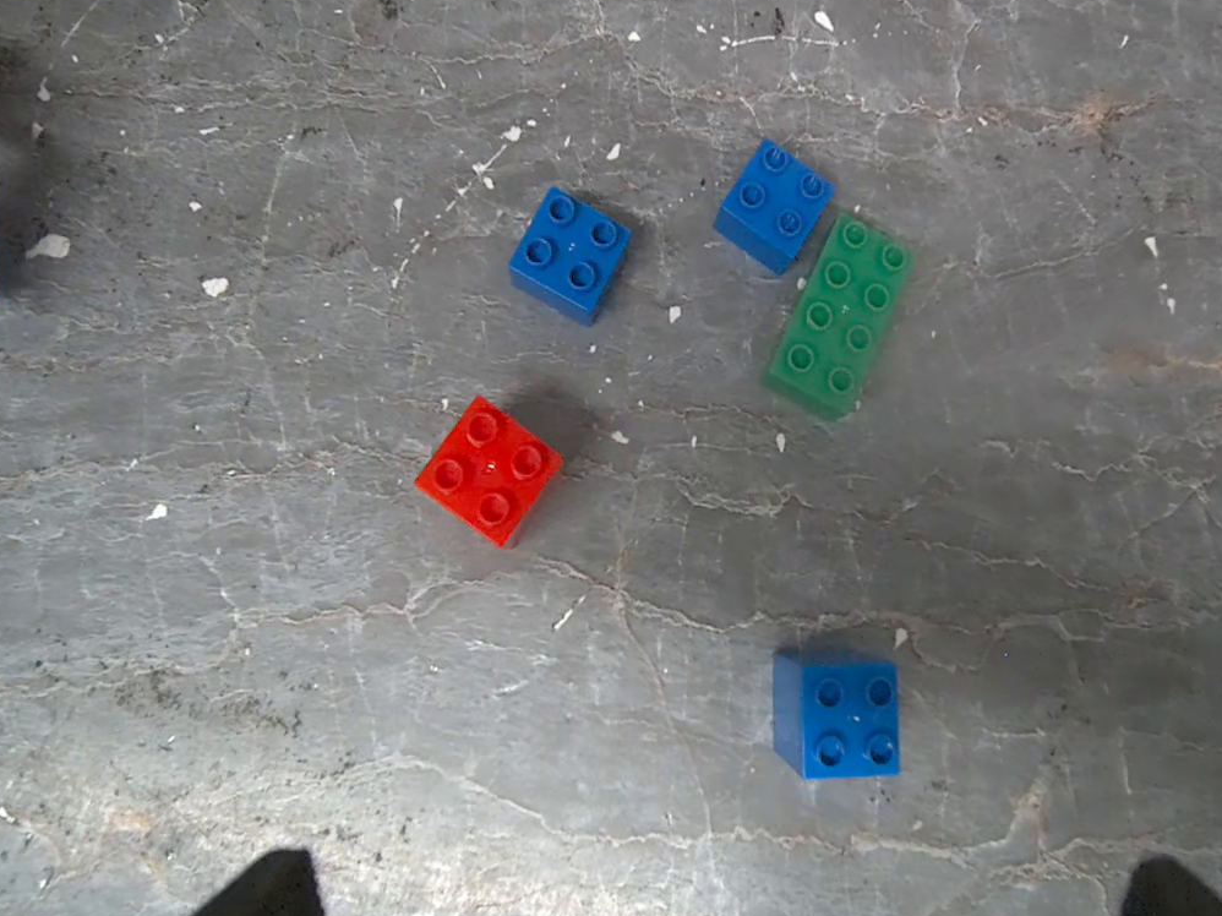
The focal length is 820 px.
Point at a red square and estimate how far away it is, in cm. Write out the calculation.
Pixel: (494, 465)
Edge pixels: (445, 440), (534, 503)
Apparent size = sqrt((534 - 445)**2 + (503 - 440)**2) = 109 px
True size ~ 3.2 cm
Depth = focal length * true size / apparent size = 820 * 3.2 / 109 = 24.1 cm
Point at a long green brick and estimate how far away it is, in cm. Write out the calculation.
Pixel: (828, 348)
Edge pixels: (802, 406), (882, 232)
Apparent size = sqrt((882 - 802)**2 + (406 - 232)**2) = 192 px
True size ~ 6.8 cm
Depth = focal length * true size / apparent size = 820 * 6.8 / 192 = 29.0 cm
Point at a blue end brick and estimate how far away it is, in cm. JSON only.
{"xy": [835, 694], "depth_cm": 25.6}
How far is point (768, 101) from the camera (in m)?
0.324
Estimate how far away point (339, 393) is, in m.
0.281
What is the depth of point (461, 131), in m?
0.301
